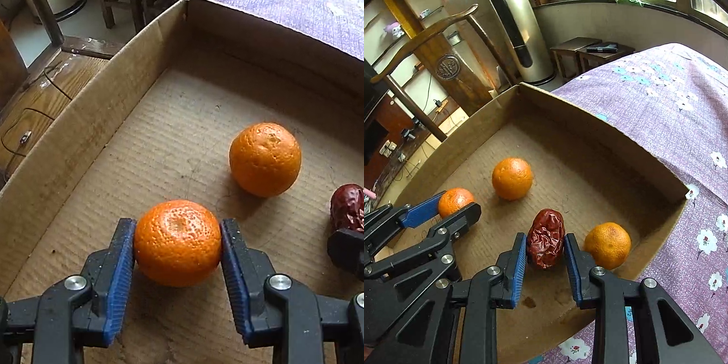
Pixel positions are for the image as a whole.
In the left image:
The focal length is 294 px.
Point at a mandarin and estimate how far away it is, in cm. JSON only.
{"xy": [178, 242], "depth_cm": 10.2}
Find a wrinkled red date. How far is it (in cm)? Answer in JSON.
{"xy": [353, 208], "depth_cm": 12.0}
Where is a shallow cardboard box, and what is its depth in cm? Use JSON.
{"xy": [103, 115], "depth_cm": 15.1}
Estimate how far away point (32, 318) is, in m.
0.065
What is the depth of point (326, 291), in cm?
11.9
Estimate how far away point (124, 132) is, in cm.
16.5
